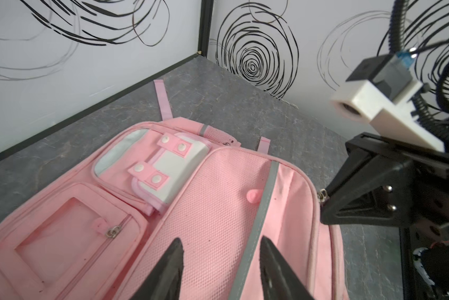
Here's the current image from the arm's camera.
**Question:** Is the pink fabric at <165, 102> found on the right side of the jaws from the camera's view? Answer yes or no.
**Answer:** No.

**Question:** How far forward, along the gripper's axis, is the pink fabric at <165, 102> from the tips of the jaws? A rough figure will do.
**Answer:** Approximately 41 centimetres.

